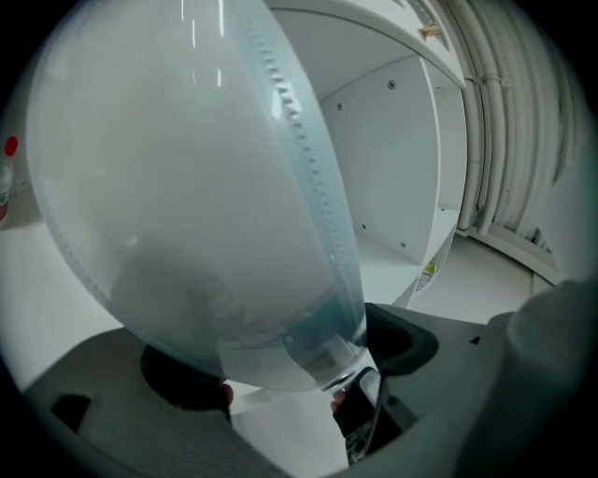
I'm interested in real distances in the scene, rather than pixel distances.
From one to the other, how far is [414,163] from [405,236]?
156mm

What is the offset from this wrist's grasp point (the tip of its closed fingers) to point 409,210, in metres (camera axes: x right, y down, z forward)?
(0.204, -0.107, 0.119)

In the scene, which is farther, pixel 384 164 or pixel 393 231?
pixel 393 231

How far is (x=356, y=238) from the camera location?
1.302 ft

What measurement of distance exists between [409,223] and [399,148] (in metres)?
0.145

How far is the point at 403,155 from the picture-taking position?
0.184 metres

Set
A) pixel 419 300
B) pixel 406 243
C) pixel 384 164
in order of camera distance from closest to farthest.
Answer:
pixel 384 164 < pixel 406 243 < pixel 419 300

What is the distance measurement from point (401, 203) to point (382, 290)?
0.586ft

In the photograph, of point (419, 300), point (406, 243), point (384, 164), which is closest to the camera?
point (384, 164)

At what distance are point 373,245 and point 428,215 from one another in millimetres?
170

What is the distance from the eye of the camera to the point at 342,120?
24.4cm

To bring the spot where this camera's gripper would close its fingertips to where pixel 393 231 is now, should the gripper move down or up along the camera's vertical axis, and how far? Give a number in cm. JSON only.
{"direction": "up", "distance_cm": 6.7}

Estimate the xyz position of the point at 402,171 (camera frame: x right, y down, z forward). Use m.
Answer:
(0.181, -0.118, 0.202)

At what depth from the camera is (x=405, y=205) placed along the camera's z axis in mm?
232

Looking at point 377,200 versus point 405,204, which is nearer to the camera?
point 405,204

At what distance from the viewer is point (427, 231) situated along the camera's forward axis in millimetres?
212

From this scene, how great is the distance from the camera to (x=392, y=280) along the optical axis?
26.0cm

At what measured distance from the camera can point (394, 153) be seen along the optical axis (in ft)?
0.641

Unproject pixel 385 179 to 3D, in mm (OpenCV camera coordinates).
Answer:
(171, -116, 244)

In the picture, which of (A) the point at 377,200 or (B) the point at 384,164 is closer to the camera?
(B) the point at 384,164

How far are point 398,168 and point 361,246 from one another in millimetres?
217

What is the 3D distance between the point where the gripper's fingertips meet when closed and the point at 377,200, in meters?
0.284

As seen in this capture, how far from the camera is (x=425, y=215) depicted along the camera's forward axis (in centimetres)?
20.2

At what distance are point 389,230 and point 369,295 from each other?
0.160m

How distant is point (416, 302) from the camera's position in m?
0.430

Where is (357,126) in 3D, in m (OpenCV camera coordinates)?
(0.114, -0.221, 0.225)
